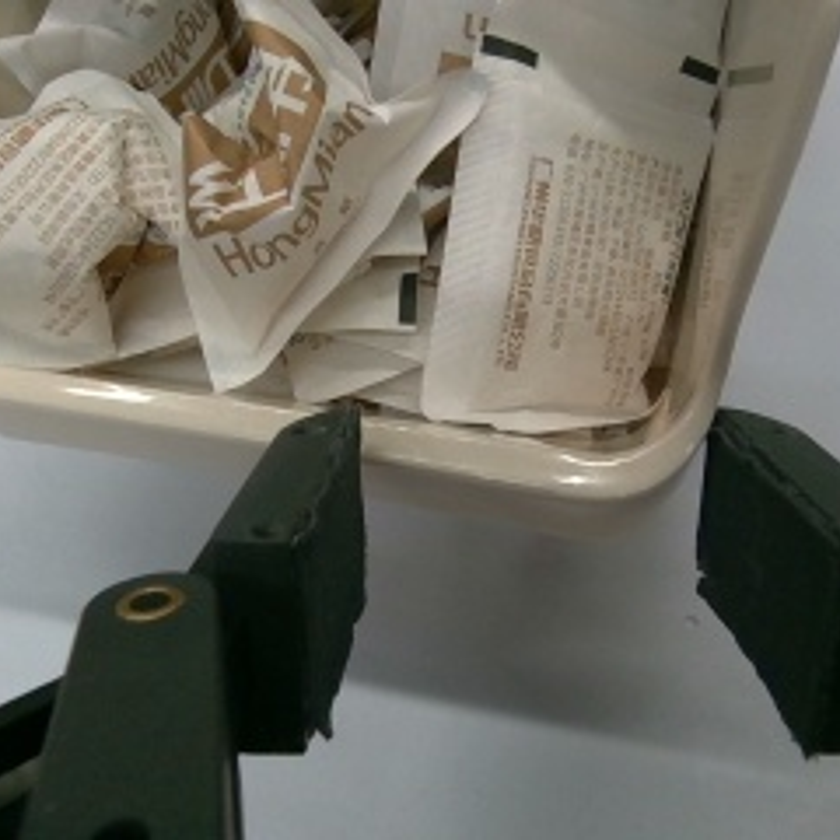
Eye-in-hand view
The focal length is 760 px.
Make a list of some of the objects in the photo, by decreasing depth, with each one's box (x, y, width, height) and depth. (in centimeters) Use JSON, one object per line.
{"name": "white snack packet", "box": [284, 336, 136, 66], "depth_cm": 13.0}
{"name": "white snack packet", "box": [301, 256, 119, 76], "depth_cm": 12.7}
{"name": "white snack packet", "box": [424, 0, 294, 434], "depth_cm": 12.4}
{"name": "white snack packet", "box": [182, 0, 301, 392], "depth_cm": 11.3}

